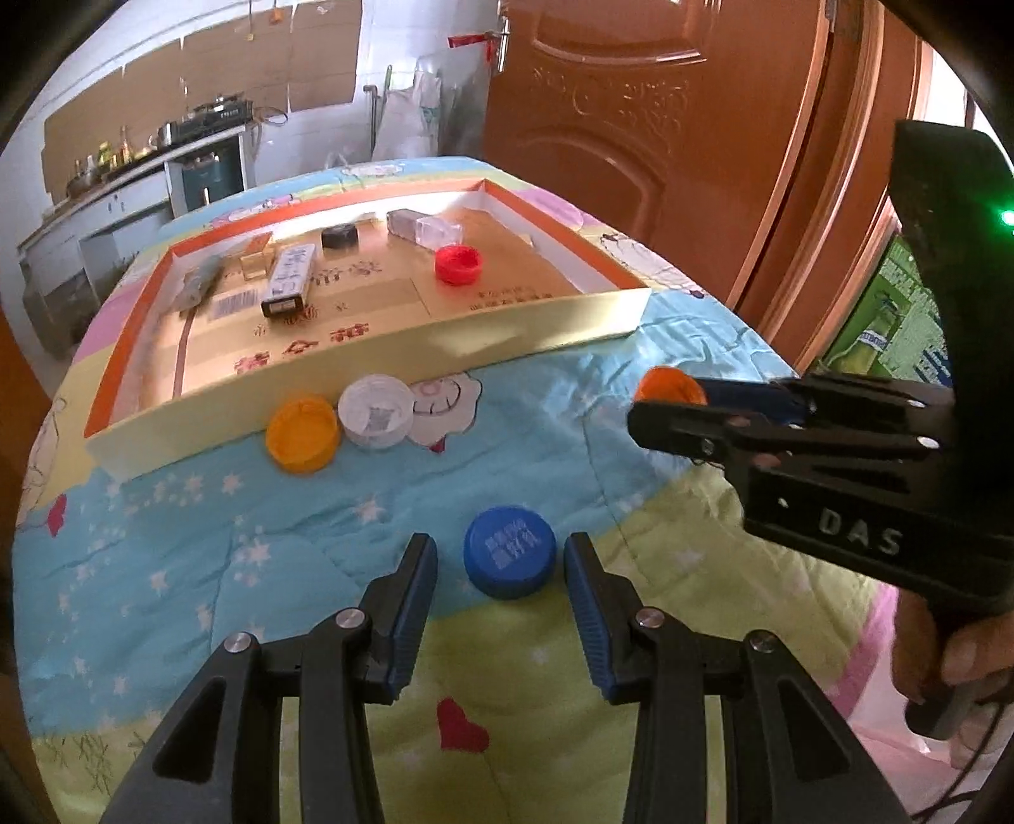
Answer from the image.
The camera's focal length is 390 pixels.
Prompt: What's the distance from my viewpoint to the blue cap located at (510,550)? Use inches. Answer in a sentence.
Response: The distance between the lens and the blue cap located at (510,550) is 4.6 in.

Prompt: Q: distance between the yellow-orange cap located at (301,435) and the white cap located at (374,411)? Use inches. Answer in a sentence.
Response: Going straight from the yellow-orange cap located at (301,435) to the white cap located at (374,411) covers 1.3 in.

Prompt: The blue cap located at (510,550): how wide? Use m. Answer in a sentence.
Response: Width-wise, the blue cap located at (510,550) comes in at 0.030 m.

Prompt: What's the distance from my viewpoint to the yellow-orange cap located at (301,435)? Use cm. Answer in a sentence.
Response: The depth of the yellow-orange cap located at (301,435) is 14.0 cm.

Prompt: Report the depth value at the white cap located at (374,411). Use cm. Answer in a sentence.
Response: From the lens, the white cap located at (374,411) is about 14.9 cm away.

